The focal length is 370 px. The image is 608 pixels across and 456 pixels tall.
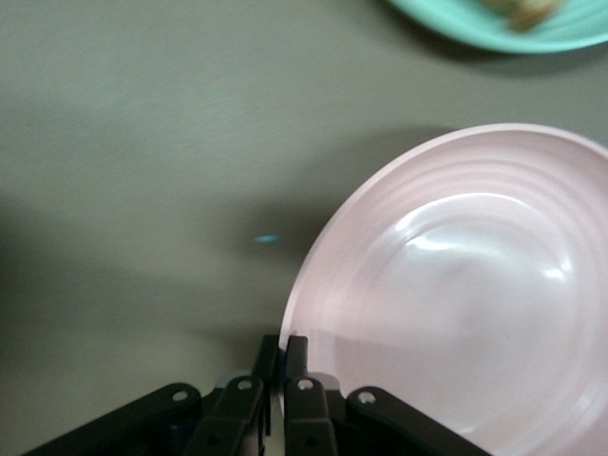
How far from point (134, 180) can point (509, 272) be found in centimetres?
19.9

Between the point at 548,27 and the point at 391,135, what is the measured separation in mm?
83

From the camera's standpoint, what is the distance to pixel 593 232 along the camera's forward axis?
0.593 feet

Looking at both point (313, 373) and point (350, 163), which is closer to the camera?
point (313, 373)

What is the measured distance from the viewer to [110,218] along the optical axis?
7.31 inches

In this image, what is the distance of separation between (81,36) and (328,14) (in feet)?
0.385

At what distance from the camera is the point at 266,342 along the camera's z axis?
0.153 m

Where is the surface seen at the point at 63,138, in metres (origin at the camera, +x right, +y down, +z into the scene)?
(-0.120, -0.046, 0.179)

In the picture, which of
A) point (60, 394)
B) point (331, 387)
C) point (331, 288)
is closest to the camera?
point (331, 387)

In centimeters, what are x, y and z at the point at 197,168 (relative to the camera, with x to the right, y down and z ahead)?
(-5.5, -3.2, 18.3)

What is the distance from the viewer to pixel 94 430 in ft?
0.310

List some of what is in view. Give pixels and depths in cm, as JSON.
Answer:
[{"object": "plate", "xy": [456, 286], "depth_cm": 19.4}]

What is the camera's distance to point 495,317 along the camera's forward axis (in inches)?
7.75

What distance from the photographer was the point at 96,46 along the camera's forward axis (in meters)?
0.173

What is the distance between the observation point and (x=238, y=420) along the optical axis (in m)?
0.093

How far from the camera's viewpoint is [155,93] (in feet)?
0.581

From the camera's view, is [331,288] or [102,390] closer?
[331,288]

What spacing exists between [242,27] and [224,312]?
5.57 inches
